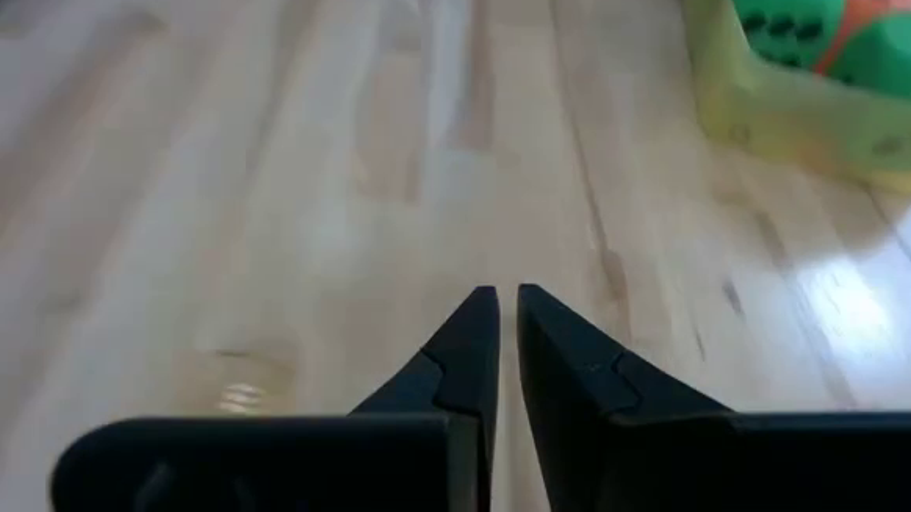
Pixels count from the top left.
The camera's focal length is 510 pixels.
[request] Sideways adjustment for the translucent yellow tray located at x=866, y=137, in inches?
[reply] Close to 9.6in right.
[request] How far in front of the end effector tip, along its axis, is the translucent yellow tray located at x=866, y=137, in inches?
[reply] I'd say 9.0in.
